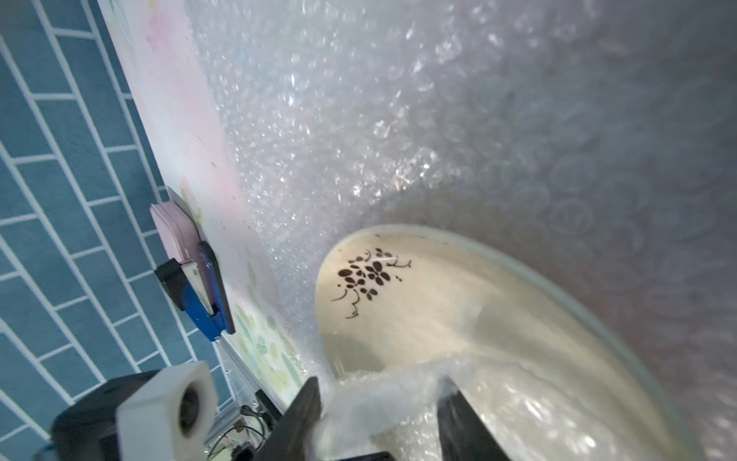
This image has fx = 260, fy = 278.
Prompt: depth of pixel 507,22
Roughly is fine.
Response: That's 7 centimeters.

Prompt: Where along the depth axis is the bubble wrap @ 359,120, counting from the camera? Roughly is fine.
Response: Around 11 centimeters.

Prompt: Would you say pixel 520,159 sits under 3.6 centimeters away from the camera?
Response: Nope

Prompt: Range to pixel 556,56? Roughly is fine.
Response: I'd say 6 centimeters.

Prompt: Along the viewing direction, how far away is pixel 319,193? Roughly is fine.
Response: Depth: 14 centimeters.

